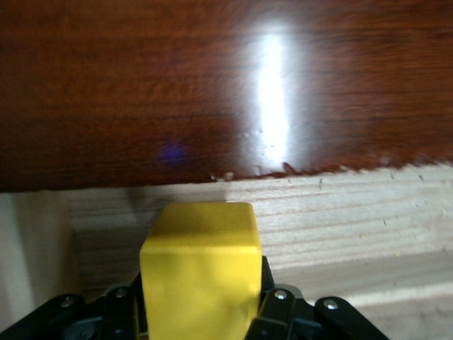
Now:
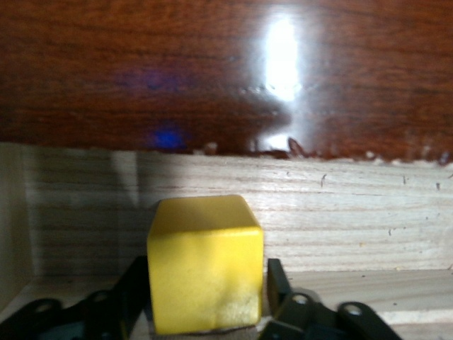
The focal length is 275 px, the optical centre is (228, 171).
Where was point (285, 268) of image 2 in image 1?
[296, 264]
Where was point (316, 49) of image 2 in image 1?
[295, 100]
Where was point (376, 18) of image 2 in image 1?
[334, 73]
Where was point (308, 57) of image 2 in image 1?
[291, 106]
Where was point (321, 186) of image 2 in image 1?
[320, 189]
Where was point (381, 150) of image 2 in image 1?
[351, 164]
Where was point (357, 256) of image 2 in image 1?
[358, 246]
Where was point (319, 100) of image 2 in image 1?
[302, 134]
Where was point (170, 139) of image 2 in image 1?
moved
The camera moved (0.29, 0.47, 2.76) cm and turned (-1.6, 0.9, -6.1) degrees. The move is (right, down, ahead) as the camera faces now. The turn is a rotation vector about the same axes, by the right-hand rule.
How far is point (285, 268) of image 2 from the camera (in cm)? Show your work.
In image 1: (296, 264)
Lens distortion: small
With the camera's turn undone = (296, 264) rotated by (1.6, -0.9, 6.1) degrees = (281, 262)
Parallax in y = 262 - 268 = -6 px, too small to triangulate
Estimated depth: about 17.8 cm
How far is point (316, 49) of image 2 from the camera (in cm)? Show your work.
In image 1: (295, 100)
Lens distortion: small
With the camera's turn undone = (295, 100) rotated by (1.6, -0.9, 6.1) degrees = (299, 99)
Parallax in y = 99 - 49 = 50 px
Pixels from centre = 99 - 171 = -72 px
Depth = (focal length * move down - pixels from centre * move ahead) / parallax = (275 * 0.47 - (-72) * 2.76) / 50 = (129.25 - (-198.72)) / 50 = 327.97 / 50 = 6.6 cm
